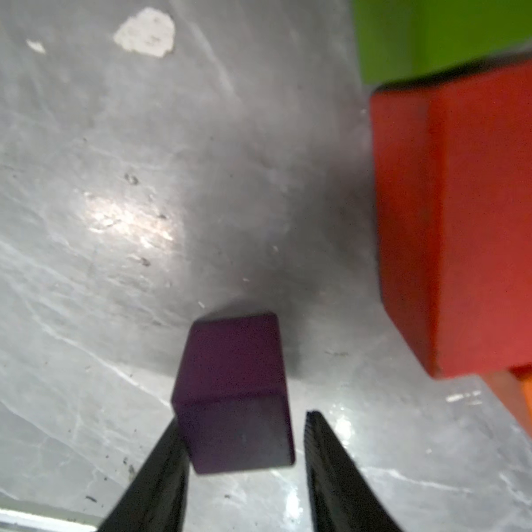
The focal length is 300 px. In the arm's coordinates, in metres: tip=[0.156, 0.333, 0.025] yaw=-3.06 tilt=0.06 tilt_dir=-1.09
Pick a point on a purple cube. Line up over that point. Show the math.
Purple cube: pixel (231, 396)
Going straight down, the gripper lands at: (236, 431)
Gap right in the image ≈ -0.002 m
Gap up in the image ≈ 0.026 m
Image right, in the arm's axes = (cos(yaw), sin(yaw)) = (cos(-3.06), sin(-3.06)) = (-0.997, -0.082)
Image up, in the arm's axes = (-sin(yaw), cos(yaw)) = (0.082, -0.997)
Move = gap right · image right + gap up · image up = -0.002 · (-0.997, -0.082) + 0.026 · (0.082, -0.997) = (0.004, -0.026) m
New position = tip + move = (0.156, 0.333) + (0.004, -0.026) = (0.160, 0.307) m
Length of the move = √(0.004² + (-0.026)²) = 0.026 m
Lined up before moving (within 0.02 m)? 0.026 ≥ 0.02, so no
